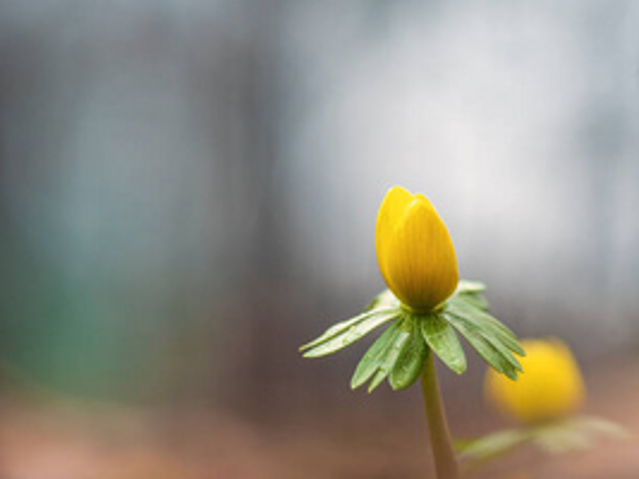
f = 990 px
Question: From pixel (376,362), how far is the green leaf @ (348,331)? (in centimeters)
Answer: 1.1

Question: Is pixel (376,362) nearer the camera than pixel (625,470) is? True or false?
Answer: False.

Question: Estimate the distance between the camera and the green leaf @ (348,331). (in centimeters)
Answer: 17.5

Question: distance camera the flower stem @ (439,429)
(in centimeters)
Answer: 15.5

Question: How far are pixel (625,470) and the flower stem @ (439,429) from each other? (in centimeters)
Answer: 6.3

